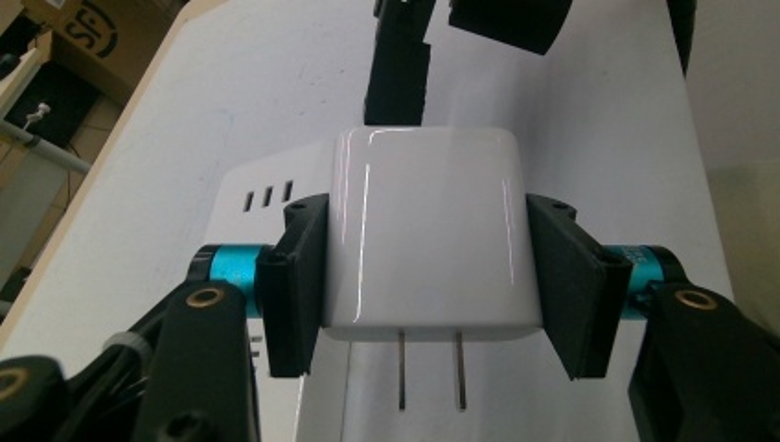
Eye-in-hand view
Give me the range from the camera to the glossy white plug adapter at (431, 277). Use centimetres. 7.6 centimetres
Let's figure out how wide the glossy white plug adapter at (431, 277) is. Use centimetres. 4.1 centimetres
